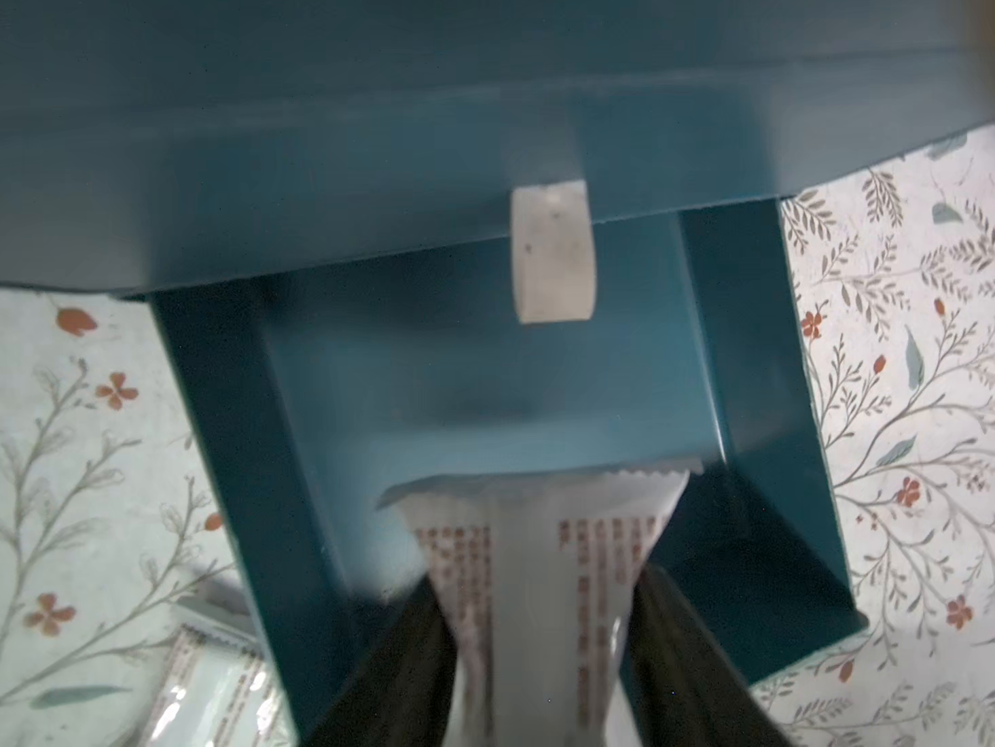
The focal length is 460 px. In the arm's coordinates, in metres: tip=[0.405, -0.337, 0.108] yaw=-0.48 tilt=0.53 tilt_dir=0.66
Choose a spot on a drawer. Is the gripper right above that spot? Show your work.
Drawer: pixel (363, 377)
Where the gripper would land: (555, 593)
Error right in the picture: about -0.054 m
Error up in the picture: about 0.036 m
Picture right, in the arm's axes = (cos(yaw), sin(yaw)) = (cos(-0.48), sin(-0.48)) = (0.887, -0.462)
Picture up, in the arm's axes = (-sin(yaw), cos(yaw)) = (0.462, 0.887)
Move = error right * picture right + error up * picture up = -0.054 * (0.887, -0.462) + 0.036 * (0.462, 0.887) = (-0.031, 0.057) m
Goal = tip + move = (0.405, -0.337) + (-0.031, 0.057) = (0.374, -0.280) m
Distance to move = sqrt((-0.031)^2 + 0.057^2) = 0.065 m
Lined up (within 0.02 m)? 0.065 >= 0.02, so no
